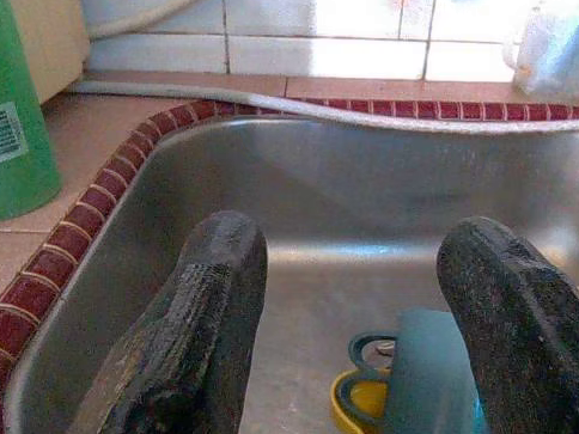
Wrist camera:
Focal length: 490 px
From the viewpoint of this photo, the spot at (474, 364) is 9 centimetres away.
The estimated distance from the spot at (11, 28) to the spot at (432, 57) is 35 centimetres.
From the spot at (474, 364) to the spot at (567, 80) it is 39 centimetres.
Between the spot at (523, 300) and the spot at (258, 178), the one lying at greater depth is the spot at (258, 178).
